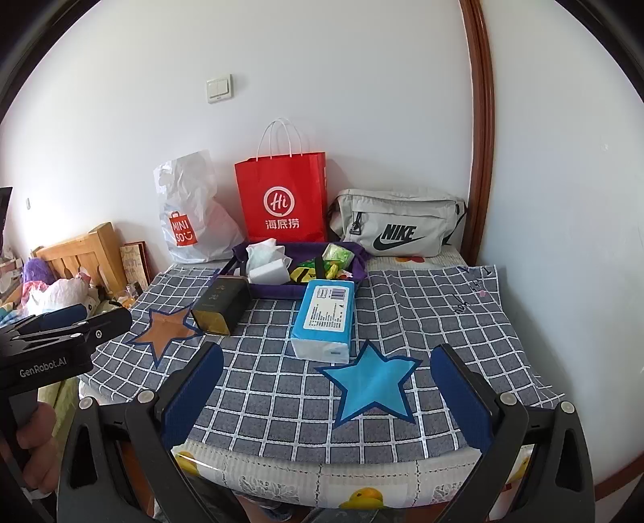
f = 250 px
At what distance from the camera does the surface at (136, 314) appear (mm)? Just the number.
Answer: 479
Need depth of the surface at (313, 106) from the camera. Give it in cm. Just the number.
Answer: 59.5
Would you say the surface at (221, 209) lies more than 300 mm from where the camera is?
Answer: yes
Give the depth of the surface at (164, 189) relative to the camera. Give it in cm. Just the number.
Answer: 53.4
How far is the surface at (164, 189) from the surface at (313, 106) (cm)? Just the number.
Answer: 47.8
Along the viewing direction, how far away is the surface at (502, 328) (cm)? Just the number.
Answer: 39.9
